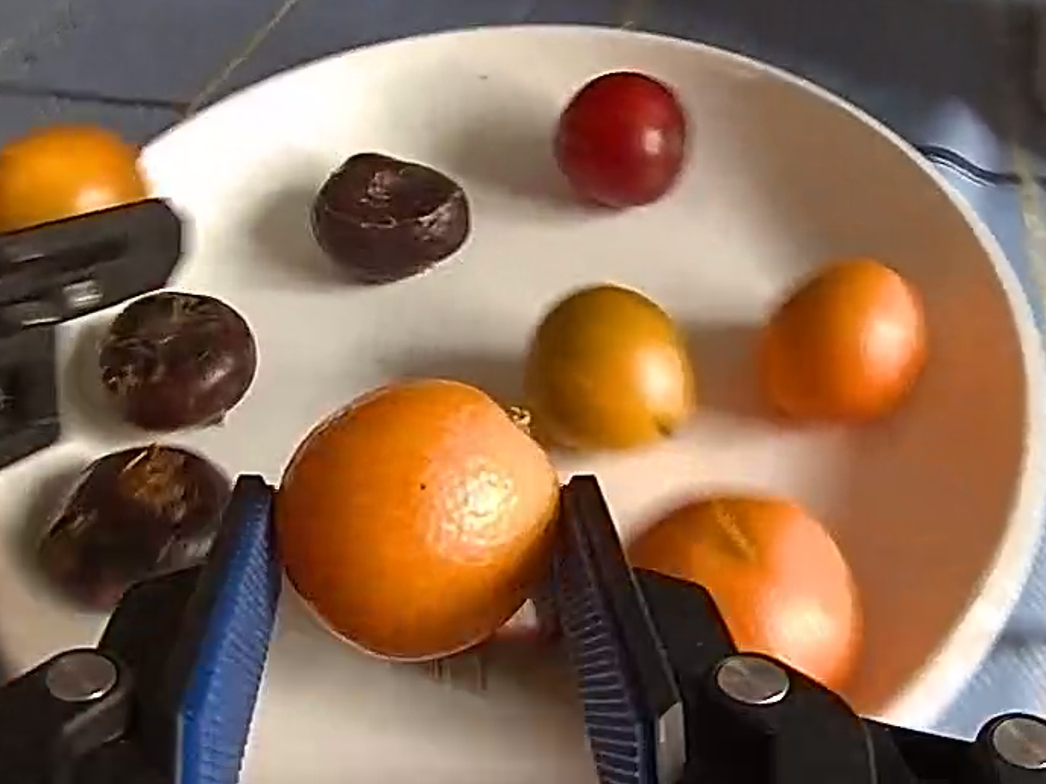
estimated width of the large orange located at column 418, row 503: 0.034 m.
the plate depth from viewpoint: 0.157 m.
